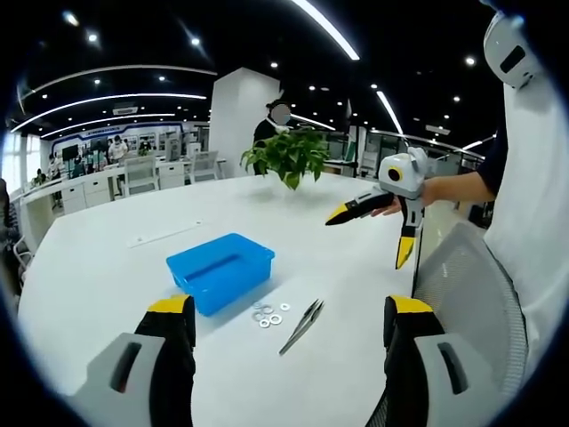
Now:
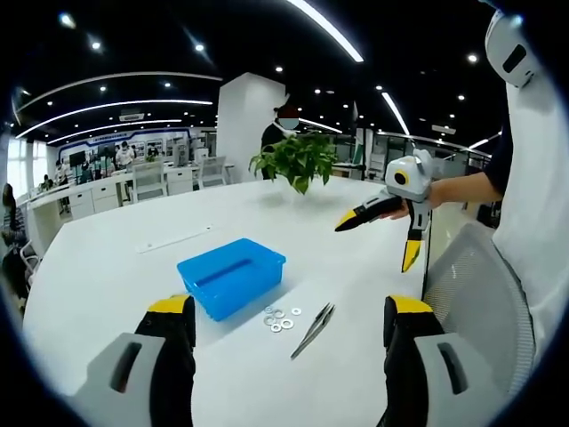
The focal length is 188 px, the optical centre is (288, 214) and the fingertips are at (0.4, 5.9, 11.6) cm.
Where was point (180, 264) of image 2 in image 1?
[170, 259]
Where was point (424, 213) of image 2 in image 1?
[417, 211]
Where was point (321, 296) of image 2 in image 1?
[310, 292]
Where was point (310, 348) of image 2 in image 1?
[299, 344]
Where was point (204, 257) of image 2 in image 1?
[193, 252]
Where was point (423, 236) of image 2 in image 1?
[416, 233]
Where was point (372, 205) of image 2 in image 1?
[364, 201]
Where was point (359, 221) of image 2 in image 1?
[350, 215]
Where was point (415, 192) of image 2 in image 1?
[409, 189]
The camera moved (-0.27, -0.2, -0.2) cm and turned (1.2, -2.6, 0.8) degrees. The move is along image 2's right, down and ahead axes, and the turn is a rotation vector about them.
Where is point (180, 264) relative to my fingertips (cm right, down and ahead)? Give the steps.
Same point in image 1: (170, 259)
Lens distortion: too large to triangulate
Depth by eye ≈ 28.3 cm
Right of the camera ≈ -18.9 cm
Down from the camera ≈ 8.8 cm
From the fingertips = (right, down, depth) - fingertips = (-18.9, 8.8, 28.3) - (0.4, 5.9, 11.6) = (-19.3, 2.9, 16.7) cm
Between the fingers? no
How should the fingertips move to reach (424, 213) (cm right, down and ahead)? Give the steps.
Same point in image 1: (417, 211)
Lens distortion: too large to triangulate
Depth by eye ≈ 25.2 cm
Right of the camera ≈ 22.6 cm
Down from the camera ≈ -0.1 cm
From the fingertips = (right, down, depth) - fingertips = (22.6, -0.1, 25.2) - (0.4, 5.9, 11.6) = (22.2, -6.0, 13.6) cm
Between the fingers? no
